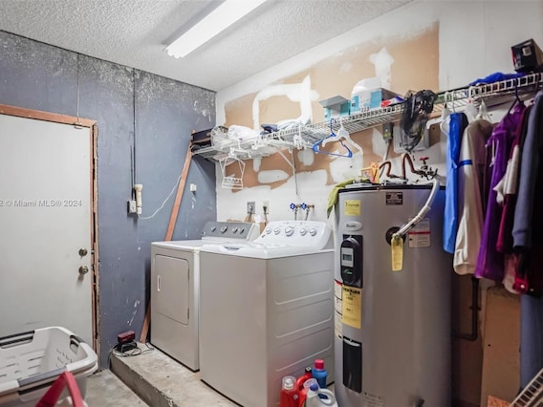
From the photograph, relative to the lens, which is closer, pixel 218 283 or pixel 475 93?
pixel 475 93

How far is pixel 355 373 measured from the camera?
1755 millimetres

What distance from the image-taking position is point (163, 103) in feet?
10.6

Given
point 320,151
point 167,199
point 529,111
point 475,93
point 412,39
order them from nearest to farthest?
point 529,111 < point 475,93 < point 412,39 < point 320,151 < point 167,199

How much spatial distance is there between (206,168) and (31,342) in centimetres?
215

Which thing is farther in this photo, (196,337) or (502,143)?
(196,337)

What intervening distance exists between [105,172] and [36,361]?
1511mm

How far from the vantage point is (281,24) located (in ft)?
7.73

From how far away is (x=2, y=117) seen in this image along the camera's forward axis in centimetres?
234

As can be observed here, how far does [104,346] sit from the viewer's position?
279 centimetres

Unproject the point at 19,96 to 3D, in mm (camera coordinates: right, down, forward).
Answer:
(-1906, -813, 2437)

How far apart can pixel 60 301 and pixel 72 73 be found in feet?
6.11

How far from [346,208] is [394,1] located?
143cm

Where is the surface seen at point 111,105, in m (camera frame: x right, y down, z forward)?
(-1.43, -0.87, 2.89)

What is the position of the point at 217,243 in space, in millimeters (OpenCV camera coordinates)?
(-469, 344, 2829)

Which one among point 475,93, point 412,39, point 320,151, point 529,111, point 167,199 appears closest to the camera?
point 529,111

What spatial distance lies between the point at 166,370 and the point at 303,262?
1397mm

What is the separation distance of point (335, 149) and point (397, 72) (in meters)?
0.68

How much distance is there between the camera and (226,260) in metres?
2.12

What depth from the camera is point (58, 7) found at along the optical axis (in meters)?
2.09

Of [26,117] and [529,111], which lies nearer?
[529,111]

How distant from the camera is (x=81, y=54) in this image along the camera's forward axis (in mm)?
2735

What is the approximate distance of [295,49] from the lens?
109 inches
